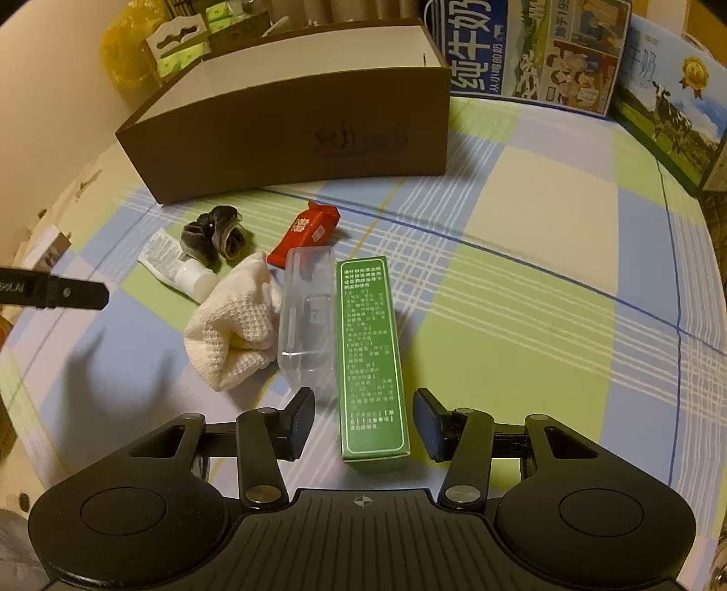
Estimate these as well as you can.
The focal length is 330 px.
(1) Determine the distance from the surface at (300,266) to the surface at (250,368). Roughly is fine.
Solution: 7 centimeters
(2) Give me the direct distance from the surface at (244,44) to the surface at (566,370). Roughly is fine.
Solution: 56 centimeters
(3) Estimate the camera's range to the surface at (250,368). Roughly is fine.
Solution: 21 centimeters
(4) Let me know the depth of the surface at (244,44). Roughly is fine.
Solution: 36 centimeters
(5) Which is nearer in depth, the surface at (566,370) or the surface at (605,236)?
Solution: The surface at (566,370)
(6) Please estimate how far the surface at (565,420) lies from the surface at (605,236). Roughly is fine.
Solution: 18 centimeters
